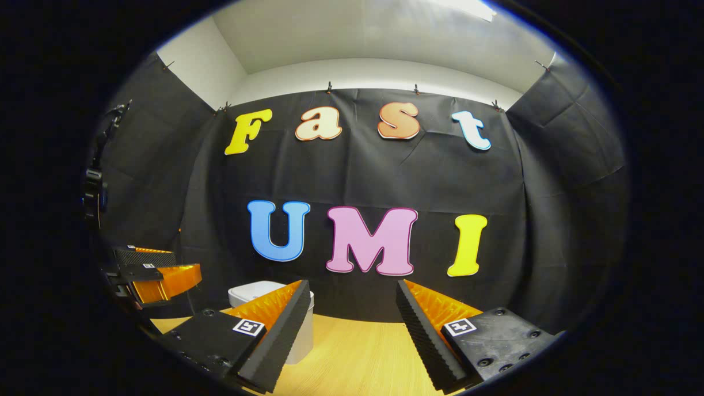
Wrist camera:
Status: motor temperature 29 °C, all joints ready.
what is distance of the garbage bin seen at 250,292 to the camera Answer: 36.2 centimeters
Let me know the depth of the black cloth wall seen at 382,181. Answer: 70.4 centimeters
depth of the spot at 231,263 Answer: 73.5 centimeters
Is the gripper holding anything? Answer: No, the gripper's jaws are open and empty.
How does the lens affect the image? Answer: Fisheye distortion with dark edges
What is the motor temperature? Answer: 29 °C
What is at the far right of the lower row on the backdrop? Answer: It is a yellow letter I.
If I drew a straight line from the garbage bin seen at 250,292 to the black cloth wall seen at 382,181, how long would it be? Answer: 62.1 centimeters
